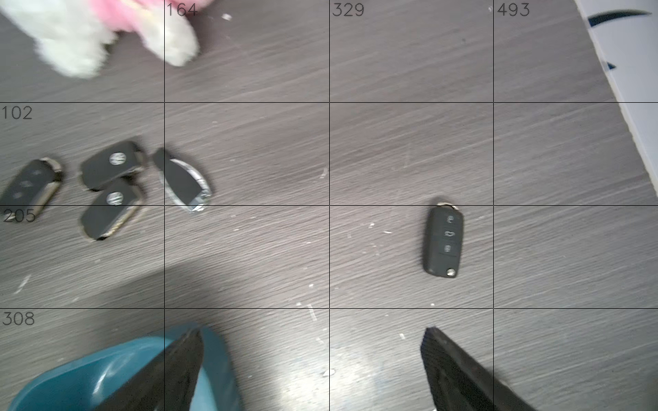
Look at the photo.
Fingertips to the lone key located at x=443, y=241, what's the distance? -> 0.178 metres.
